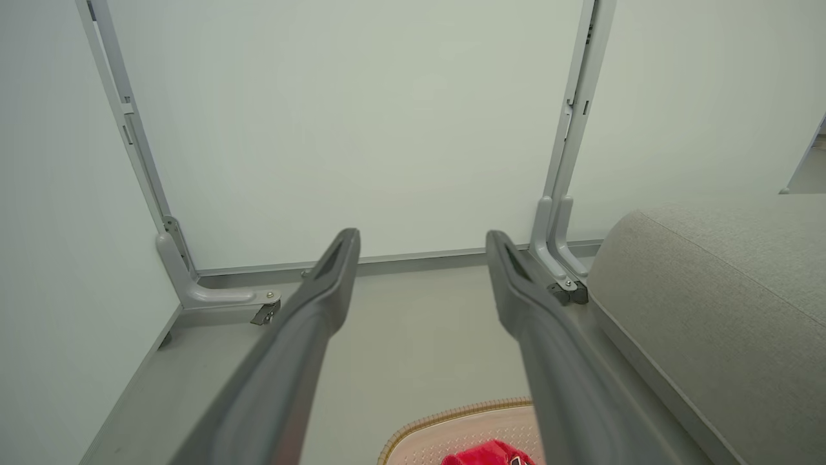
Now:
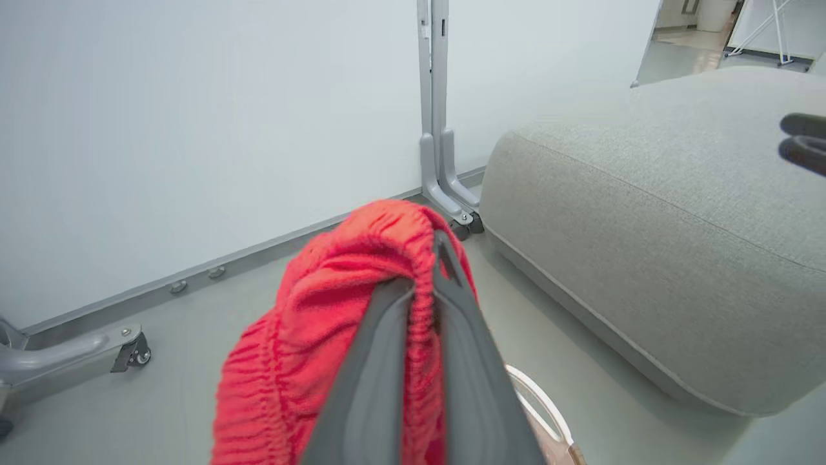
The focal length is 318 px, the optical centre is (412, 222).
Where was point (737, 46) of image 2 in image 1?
out of view
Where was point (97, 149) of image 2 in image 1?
[295, 155]
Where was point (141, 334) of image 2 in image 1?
[278, 300]
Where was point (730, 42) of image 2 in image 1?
out of view
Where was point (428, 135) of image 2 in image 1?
[548, 198]
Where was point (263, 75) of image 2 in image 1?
[425, 124]
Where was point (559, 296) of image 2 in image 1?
[662, 388]
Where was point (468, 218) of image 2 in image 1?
[572, 285]
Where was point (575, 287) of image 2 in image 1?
[683, 381]
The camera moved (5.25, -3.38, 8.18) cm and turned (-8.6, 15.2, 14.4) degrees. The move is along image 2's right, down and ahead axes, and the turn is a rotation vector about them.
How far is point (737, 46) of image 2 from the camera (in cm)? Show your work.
Same point in image 1: out of view, so can't triangulate
Depth by eye ≈ 273.4 cm
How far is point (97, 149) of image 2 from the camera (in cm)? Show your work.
Same point in image 1: (295, 155)
Lens distortion: too large to triangulate
Depth by eye ≈ 50.6 cm
